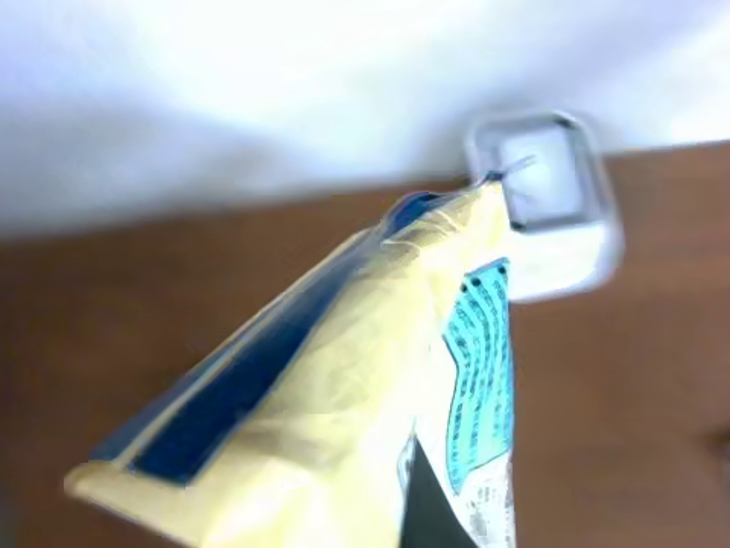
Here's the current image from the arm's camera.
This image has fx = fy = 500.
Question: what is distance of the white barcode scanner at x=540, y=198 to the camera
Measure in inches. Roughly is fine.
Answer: Around 14 in.

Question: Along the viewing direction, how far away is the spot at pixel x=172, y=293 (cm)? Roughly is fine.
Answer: Approximately 45 cm.

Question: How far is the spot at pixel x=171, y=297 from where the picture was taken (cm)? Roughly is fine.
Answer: Its depth is about 45 cm.

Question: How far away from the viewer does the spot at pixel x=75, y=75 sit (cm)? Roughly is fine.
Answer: Approximately 35 cm.

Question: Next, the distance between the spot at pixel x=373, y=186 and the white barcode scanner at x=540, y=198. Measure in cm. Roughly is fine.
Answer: About 17 cm.

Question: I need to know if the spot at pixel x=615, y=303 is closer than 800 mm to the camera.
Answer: yep

